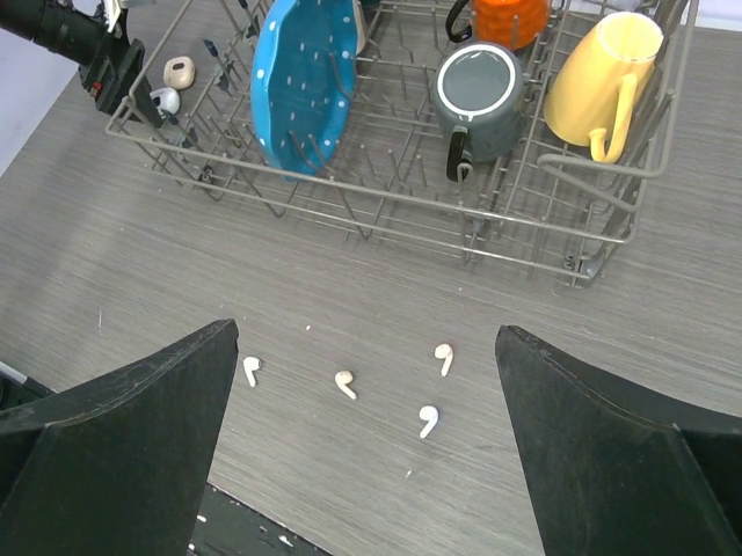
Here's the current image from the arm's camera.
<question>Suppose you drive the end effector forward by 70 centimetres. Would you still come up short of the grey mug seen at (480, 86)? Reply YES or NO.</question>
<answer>NO</answer>
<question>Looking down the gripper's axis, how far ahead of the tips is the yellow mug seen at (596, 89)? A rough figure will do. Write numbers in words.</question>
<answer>thirty-one centimetres</answer>
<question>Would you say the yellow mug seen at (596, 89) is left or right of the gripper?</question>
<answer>right</answer>
